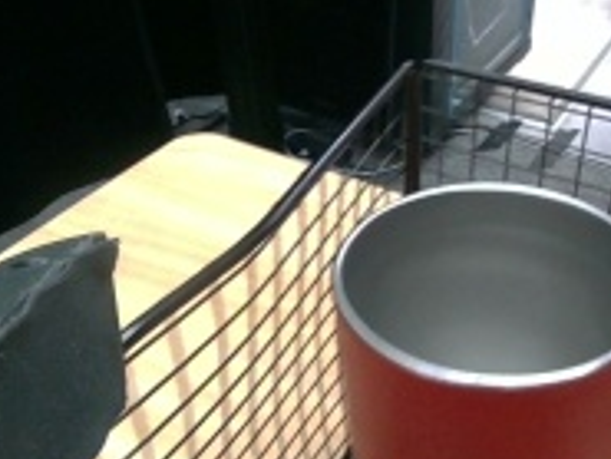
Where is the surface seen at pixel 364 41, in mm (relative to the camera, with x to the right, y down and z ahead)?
(110, -339, 1283)

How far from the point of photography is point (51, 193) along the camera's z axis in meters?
1.271

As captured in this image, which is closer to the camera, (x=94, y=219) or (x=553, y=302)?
(x=553, y=302)

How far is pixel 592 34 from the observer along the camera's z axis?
2.063 m

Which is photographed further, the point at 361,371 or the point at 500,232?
the point at 500,232

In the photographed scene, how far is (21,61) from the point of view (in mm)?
1151

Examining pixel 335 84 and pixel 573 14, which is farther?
pixel 573 14

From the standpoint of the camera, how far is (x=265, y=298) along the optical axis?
1.282 feet

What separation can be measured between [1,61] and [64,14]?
4.82 inches

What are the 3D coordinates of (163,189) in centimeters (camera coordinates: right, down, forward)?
(-8.8, -2.6, 47.7)

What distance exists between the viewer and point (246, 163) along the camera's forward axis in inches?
19.45

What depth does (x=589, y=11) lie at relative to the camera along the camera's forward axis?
86.68 inches

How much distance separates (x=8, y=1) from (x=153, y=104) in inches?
12.86

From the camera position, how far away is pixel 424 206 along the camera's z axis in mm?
215

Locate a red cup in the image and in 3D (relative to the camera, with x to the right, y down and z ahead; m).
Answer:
(490, 394), at (0.040, 0.036, 0.152)

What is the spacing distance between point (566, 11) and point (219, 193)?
6.818 feet

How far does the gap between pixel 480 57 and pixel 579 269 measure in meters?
1.558

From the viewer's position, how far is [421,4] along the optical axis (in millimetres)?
1296
